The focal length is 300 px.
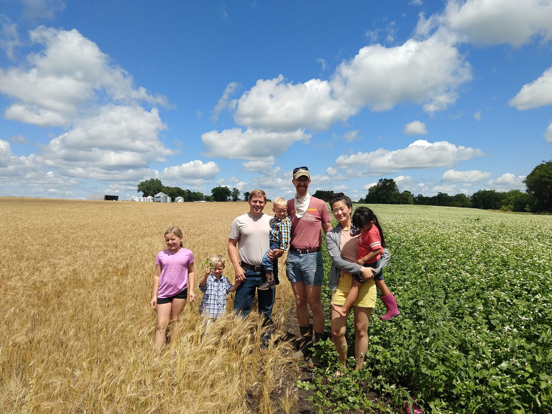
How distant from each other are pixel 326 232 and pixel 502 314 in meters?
3.00

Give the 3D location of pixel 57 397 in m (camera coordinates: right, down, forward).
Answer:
(-2.03, 1.76, 2.76)

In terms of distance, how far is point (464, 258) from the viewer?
7.96m

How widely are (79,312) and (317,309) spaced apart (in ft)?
12.7

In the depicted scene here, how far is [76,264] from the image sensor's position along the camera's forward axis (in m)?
7.73

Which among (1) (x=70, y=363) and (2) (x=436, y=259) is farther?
(2) (x=436, y=259)

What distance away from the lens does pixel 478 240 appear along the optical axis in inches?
443

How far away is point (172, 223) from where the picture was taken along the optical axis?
26625 mm

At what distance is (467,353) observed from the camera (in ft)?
11.6

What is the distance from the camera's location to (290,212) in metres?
4.54

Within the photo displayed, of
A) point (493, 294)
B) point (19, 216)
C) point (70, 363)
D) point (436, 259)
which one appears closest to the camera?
point (70, 363)

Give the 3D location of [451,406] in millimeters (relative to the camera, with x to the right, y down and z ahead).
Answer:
(1718, 1949, 2918)

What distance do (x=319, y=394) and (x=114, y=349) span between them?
247 centimetres

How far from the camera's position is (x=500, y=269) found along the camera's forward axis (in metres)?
6.77

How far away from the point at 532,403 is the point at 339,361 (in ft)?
5.78

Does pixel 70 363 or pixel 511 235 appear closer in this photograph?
pixel 70 363

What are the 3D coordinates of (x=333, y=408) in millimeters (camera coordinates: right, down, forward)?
(619, 2166, 3207)

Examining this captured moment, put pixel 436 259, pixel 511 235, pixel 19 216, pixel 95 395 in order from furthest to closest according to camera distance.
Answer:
1. pixel 19 216
2. pixel 511 235
3. pixel 436 259
4. pixel 95 395

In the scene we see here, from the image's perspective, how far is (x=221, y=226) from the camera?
2486cm

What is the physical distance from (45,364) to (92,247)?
31.3 feet

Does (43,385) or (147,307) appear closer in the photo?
(43,385)

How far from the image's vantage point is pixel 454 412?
2.87 meters

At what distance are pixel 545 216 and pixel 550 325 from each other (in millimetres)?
41751
